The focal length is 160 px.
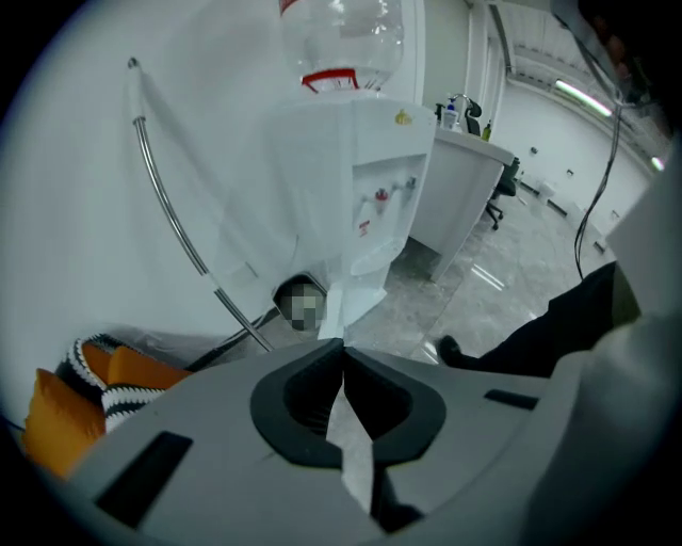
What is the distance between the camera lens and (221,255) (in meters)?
0.445

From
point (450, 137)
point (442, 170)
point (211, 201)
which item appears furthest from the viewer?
point (442, 170)

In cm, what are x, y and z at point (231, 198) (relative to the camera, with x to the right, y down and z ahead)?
(-30.3, -19.5, 37.4)

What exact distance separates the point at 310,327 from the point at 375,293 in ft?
1.351

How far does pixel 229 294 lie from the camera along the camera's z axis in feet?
1.816

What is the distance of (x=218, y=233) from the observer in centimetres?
40.3

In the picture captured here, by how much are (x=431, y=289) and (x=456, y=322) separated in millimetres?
252

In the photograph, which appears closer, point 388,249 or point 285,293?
point 388,249

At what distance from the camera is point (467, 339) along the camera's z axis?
0.720 metres

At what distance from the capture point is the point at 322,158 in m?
0.237

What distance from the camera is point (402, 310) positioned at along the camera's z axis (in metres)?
0.859

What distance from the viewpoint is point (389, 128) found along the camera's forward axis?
0.676 ft

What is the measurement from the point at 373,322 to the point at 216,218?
0.810 metres

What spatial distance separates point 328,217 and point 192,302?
1.836 feet

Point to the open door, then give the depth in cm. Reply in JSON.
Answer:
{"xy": [355, 301], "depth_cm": 83.3}

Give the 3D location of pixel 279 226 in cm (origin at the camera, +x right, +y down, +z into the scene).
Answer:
(-21.8, -15.1, 53.8)

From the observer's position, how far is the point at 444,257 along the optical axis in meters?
0.830

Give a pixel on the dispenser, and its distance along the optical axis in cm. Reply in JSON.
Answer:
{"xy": [357, 172], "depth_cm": 26.4}

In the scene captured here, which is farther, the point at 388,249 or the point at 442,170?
the point at 442,170
